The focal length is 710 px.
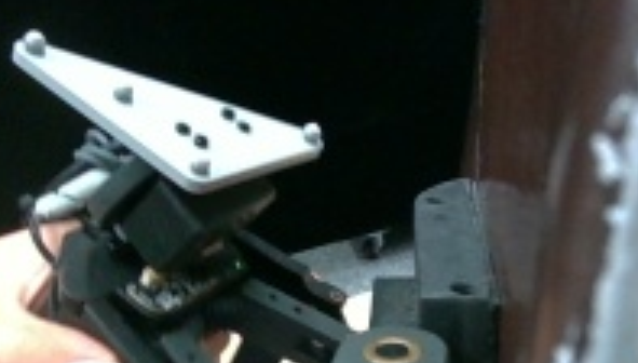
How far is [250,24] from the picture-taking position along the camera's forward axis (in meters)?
1.244

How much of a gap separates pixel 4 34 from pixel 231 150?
3.404 feet

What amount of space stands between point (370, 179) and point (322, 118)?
17.7 cm

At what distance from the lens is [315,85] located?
132.4 centimetres

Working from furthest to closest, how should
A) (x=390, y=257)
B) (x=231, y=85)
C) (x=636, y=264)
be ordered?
(x=390, y=257)
(x=231, y=85)
(x=636, y=264)

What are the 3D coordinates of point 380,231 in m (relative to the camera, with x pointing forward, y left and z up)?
(1.641, -0.148, -0.117)

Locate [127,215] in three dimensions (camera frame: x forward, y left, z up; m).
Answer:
(0.230, 0.058, -0.011)

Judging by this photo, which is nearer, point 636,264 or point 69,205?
point 636,264

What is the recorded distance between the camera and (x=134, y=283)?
235 mm

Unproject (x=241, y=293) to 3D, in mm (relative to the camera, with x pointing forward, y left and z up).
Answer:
(258, 27, -40)

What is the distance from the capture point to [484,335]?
0.266 ft

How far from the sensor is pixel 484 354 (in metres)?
0.081

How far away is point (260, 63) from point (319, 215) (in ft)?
1.124

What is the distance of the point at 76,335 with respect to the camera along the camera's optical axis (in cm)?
23.1

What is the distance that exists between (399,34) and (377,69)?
0.079m

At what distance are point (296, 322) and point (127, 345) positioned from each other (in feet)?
0.195

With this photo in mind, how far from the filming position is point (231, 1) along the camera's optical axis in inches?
47.99

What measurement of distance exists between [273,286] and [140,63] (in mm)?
1015

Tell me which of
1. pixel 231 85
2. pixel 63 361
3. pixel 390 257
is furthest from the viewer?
pixel 390 257

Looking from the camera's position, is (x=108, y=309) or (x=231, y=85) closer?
(x=108, y=309)

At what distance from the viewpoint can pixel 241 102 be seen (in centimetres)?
129.8

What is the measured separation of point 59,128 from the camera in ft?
3.986

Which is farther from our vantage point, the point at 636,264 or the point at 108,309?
the point at 108,309
